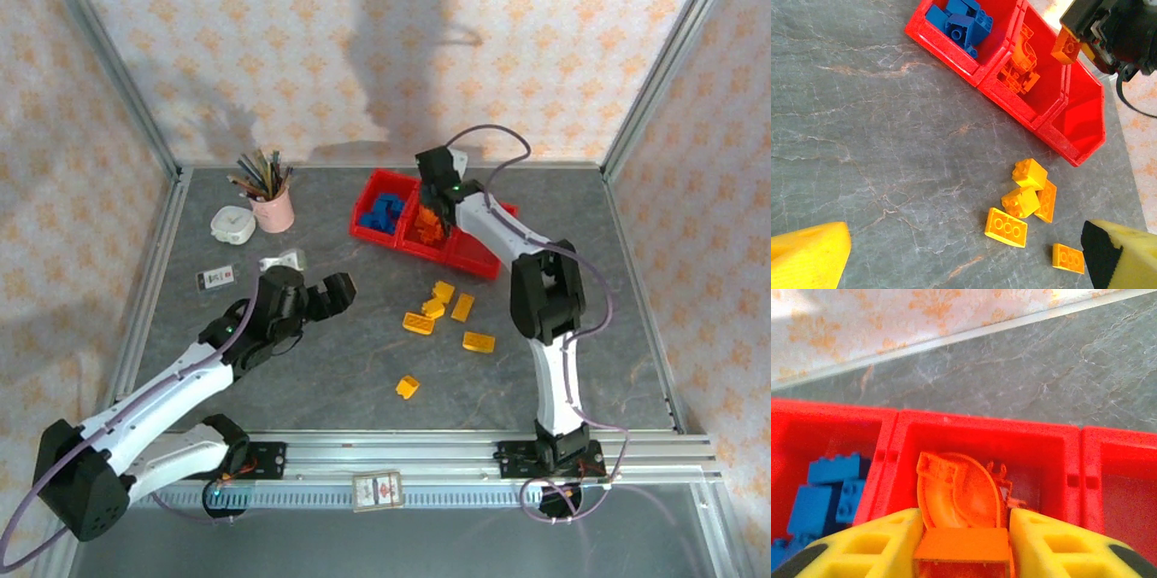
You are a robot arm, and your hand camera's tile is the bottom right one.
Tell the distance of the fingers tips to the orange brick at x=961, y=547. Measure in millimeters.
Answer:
14 mm
